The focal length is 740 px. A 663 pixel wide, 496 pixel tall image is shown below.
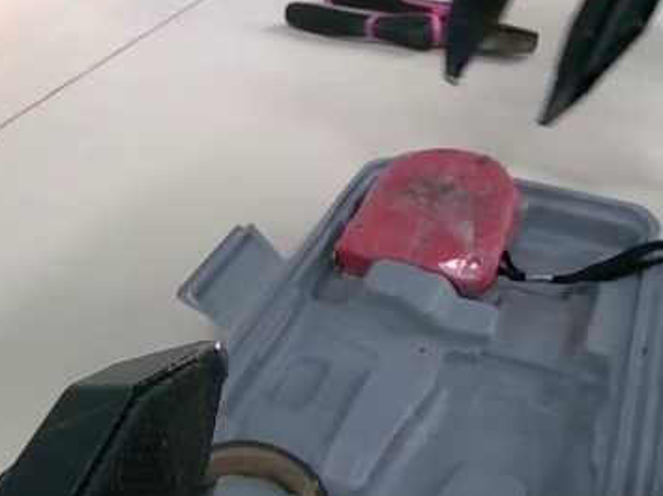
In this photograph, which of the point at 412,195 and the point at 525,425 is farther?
the point at 412,195

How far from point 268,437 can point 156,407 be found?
0.469ft

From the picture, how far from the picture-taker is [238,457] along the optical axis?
0.677 ft

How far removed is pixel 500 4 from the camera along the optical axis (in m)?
0.258

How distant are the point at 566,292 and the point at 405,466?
9.4 centimetres

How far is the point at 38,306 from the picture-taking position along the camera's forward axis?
282mm

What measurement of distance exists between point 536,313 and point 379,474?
0.280 feet

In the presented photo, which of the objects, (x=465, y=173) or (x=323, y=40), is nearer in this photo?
(x=465, y=173)

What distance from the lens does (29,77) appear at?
0.445 meters

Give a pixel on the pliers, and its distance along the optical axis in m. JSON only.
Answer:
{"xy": [371, 21], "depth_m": 0.461}

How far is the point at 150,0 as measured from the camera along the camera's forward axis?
1.757 ft

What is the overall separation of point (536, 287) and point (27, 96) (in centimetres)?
30.5

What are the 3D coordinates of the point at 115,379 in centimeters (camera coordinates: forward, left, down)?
(8.2, 2.3, 1.4)

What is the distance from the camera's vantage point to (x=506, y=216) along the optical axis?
0.277m

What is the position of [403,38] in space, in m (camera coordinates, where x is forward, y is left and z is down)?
(0.455, -0.045, -0.126)

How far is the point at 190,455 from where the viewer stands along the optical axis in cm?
8.9

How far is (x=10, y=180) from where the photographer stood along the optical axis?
1.173 ft

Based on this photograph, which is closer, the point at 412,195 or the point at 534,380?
the point at 534,380
